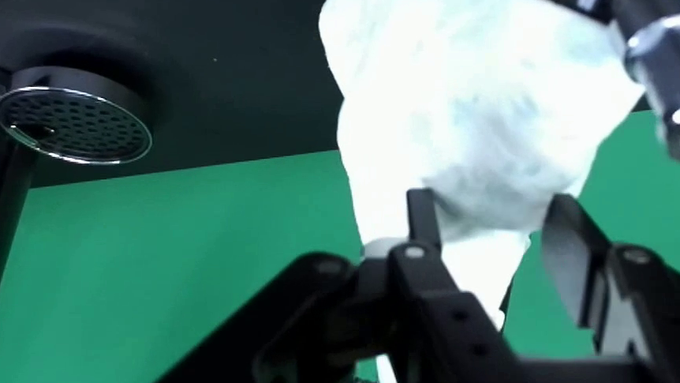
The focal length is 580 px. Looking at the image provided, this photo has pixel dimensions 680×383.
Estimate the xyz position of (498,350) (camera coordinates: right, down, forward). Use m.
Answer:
(0.025, 0.024, 0.089)

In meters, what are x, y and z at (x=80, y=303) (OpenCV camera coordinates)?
(-0.287, 0.124, 0.678)

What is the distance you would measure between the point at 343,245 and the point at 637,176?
0.290 metres

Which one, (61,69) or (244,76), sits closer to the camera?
(61,69)

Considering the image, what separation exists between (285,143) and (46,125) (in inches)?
6.49

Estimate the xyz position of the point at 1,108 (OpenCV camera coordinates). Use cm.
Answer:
(-20.1, -5.0, 36.3)

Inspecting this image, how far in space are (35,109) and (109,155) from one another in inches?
2.48

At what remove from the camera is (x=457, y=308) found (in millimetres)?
99

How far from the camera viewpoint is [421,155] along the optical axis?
0.539 feet

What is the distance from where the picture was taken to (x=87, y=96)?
347mm

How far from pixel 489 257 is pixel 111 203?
1.974 ft

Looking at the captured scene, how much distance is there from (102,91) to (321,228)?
29.5 centimetres

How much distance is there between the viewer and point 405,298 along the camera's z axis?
111 millimetres

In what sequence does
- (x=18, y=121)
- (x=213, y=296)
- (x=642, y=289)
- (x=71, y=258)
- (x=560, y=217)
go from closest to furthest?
(x=642, y=289) < (x=560, y=217) < (x=18, y=121) < (x=213, y=296) < (x=71, y=258)

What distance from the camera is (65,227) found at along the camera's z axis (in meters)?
0.707

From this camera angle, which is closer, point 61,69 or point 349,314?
point 349,314

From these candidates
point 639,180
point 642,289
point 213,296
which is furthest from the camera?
point 213,296

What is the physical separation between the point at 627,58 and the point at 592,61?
15 mm

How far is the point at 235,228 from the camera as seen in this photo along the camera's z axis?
2.096 feet

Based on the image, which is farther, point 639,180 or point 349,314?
point 639,180

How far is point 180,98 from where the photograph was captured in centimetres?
40.8

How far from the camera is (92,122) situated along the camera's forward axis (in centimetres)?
37.5

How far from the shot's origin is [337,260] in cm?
12.1
